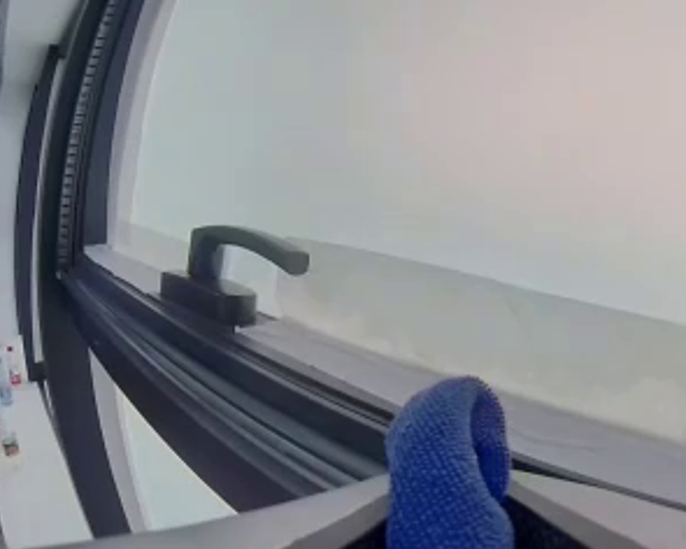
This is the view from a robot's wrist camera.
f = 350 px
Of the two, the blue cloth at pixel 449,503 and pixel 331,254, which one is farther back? pixel 331,254
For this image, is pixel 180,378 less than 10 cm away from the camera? No
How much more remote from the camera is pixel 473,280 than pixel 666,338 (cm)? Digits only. 6.2
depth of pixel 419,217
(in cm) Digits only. 18.2
